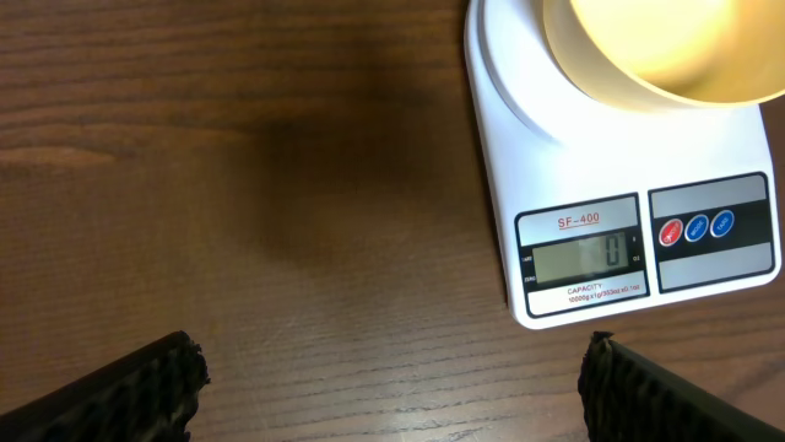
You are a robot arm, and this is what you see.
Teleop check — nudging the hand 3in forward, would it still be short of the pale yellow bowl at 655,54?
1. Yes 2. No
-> 1
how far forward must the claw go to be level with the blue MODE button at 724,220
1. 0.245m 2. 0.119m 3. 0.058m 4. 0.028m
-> 2
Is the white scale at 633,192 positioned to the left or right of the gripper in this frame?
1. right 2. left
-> 1
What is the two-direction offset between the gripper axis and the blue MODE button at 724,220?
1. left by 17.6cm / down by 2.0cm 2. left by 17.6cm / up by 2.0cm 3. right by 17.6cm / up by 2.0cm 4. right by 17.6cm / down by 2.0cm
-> 4
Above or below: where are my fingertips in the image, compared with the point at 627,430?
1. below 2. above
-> 2
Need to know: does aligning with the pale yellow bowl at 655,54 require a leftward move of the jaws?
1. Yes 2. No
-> 2
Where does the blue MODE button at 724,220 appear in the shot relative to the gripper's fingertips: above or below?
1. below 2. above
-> 2
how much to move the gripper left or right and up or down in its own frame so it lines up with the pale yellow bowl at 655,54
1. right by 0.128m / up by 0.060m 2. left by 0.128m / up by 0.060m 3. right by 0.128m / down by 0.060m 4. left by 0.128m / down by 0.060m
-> 1
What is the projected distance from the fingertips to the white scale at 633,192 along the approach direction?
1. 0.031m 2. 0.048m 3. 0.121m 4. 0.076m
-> 3
